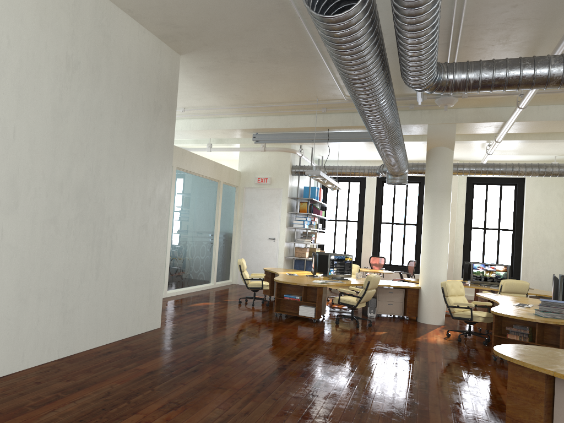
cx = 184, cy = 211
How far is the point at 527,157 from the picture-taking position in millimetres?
14494

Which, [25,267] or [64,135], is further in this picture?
[64,135]

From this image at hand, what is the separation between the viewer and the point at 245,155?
15.3 metres

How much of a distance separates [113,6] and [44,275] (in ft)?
11.5

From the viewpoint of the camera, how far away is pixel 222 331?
791cm

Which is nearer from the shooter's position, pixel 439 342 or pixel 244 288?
pixel 439 342

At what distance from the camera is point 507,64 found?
5201 mm

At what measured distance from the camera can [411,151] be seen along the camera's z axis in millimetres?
14860

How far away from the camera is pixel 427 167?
34.3ft

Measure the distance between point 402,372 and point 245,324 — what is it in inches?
118

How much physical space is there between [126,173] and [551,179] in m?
14.4

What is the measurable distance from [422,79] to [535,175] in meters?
8.73

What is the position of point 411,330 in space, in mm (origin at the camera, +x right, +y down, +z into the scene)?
(4308, 2255, 9280)

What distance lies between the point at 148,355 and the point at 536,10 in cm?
616

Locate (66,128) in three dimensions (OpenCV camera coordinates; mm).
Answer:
(-1353, -950, 5597)

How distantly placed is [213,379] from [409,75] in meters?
3.86

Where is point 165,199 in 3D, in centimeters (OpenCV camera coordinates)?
(-30, -19, 780)

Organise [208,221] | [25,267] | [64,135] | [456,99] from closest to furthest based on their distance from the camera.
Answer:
[25,267], [64,135], [456,99], [208,221]

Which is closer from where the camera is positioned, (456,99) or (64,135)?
(64,135)

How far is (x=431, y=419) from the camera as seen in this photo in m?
4.57

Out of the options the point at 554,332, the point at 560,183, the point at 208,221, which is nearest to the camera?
the point at 554,332

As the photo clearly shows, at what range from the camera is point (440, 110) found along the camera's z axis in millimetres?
10040

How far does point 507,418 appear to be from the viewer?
13.6 ft
